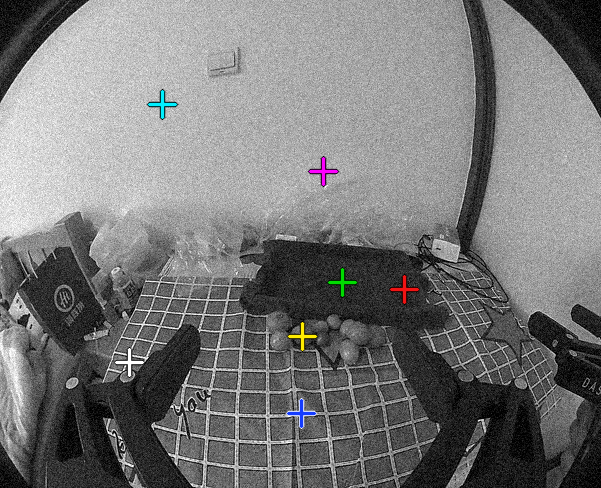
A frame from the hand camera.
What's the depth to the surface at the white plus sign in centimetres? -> It's 29.8 cm away.
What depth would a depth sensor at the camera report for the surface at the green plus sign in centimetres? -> The surface at the green plus sign sits about 49.9 cm away.
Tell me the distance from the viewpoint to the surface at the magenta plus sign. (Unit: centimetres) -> It's about 61.1 cm away.
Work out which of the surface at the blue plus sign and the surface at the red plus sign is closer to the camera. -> The nearer one is the surface at the blue plus sign.
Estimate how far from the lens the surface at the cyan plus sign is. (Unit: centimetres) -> 46.7 cm, roughly.
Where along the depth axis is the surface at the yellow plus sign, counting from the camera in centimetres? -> About 36.0 cm.
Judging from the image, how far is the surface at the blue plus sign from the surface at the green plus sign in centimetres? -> Best guess: 29.9 cm.
